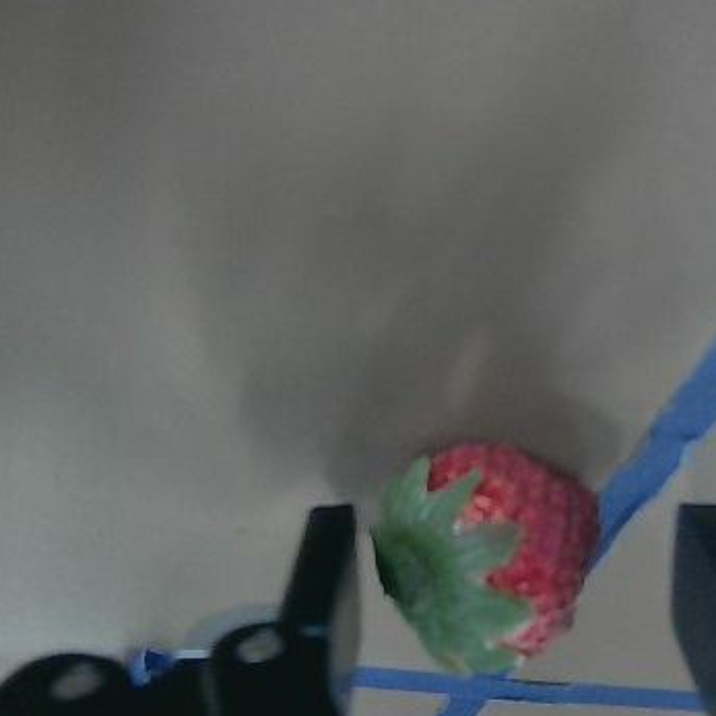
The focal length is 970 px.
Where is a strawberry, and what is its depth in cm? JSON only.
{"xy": [483, 537], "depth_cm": 12.8}
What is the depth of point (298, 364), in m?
0.131
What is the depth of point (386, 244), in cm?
11.6
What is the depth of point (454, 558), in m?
0.128
